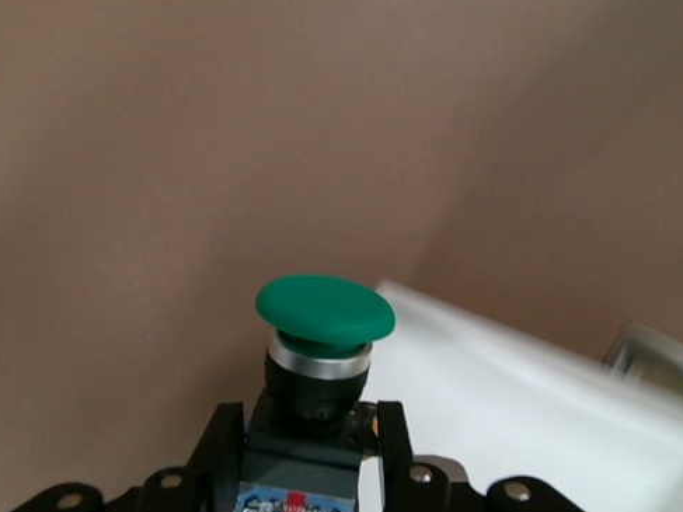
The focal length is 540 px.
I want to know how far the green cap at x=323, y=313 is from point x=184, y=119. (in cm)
20.9cm
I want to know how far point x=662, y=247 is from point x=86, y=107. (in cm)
35.2cm
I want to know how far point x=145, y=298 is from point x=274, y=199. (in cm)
10.4cm
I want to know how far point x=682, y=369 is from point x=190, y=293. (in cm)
28.7cm
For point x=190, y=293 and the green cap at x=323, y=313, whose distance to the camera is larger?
Point x=190, y=293
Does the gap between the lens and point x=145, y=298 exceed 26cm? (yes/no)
Yes
